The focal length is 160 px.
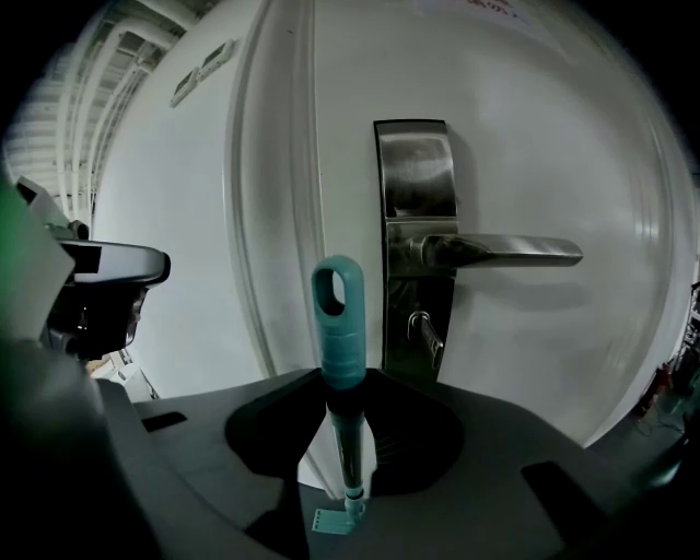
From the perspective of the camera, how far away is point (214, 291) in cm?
24.1

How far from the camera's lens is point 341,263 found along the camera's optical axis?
8.4 cm

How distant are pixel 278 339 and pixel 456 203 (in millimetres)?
252

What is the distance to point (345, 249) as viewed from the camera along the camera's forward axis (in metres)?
0.17

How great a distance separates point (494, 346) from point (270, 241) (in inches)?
11.57

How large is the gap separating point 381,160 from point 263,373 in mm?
319

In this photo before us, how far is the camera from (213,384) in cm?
31.4

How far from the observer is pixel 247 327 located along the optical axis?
20.0cm

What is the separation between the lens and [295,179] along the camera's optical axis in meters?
0.16

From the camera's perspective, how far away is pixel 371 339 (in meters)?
0.19

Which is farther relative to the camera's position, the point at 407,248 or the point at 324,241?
the point at 324,241

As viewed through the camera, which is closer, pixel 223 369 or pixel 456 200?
pixel 456 200

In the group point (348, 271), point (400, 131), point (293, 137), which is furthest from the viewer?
point (293, 137)

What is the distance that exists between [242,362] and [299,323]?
186 mm

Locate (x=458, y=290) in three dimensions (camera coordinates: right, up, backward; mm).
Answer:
(111, -8, -150)

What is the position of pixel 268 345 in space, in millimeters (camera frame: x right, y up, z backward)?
(-109, -85, -203)

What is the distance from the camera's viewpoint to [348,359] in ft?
0.29

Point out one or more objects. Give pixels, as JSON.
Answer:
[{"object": "steel lever handle", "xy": [493, 252]}]
